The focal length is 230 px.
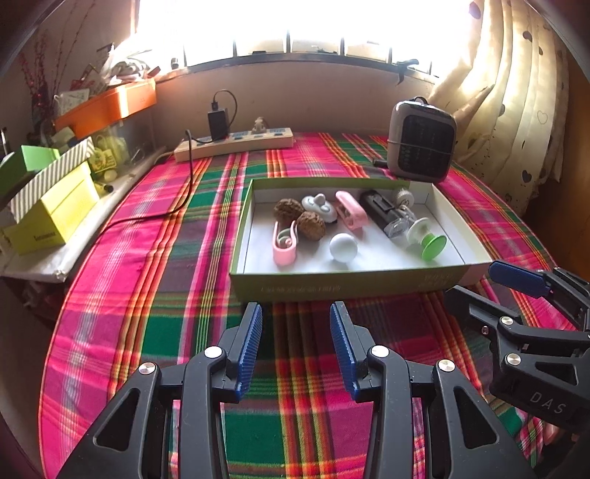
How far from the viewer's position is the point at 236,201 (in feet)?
0.933

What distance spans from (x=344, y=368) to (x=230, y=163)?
0.393 metres

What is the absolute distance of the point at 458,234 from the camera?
0.700 ft

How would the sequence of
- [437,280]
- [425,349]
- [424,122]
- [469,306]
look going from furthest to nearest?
[424,122] > [437,280] > [425,349] > [469,306]

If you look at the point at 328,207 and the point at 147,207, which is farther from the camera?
the point at 147,207

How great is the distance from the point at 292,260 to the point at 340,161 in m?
0.261

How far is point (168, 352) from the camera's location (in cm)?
14.5

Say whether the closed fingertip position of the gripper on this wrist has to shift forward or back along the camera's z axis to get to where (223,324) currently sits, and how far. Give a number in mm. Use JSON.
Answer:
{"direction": "forward", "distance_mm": 35}

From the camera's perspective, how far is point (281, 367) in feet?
0.469

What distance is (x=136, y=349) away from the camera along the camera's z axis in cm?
14.3

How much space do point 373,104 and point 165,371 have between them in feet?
2.217

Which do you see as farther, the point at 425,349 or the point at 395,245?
the point at 395,245

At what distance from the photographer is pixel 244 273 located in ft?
0.500

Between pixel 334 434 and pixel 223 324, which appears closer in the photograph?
pixel 334 434

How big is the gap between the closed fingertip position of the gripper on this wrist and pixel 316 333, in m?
0.044

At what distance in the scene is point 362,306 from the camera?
0.176 metres

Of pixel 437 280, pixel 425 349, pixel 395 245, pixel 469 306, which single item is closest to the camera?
pixel 469 306

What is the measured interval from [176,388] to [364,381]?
0.217ft

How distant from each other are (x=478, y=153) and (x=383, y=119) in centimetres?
37.3

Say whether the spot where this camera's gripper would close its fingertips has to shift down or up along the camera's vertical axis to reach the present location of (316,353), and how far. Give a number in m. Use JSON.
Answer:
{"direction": "down", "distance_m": 0.038}

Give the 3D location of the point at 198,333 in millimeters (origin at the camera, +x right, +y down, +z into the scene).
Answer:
(-76, 65, 159)

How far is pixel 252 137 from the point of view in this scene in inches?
16.42

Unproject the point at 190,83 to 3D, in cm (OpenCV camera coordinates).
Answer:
(-27.7, -44.1, 43.1)

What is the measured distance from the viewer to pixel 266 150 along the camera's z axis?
42.1cm

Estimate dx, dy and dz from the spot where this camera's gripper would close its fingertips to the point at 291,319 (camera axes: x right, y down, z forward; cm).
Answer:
(-0.2, 1.8, 3.9)

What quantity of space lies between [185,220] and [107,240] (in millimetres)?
130

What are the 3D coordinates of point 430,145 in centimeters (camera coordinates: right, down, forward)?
(21.6, -16.8, 28.6)
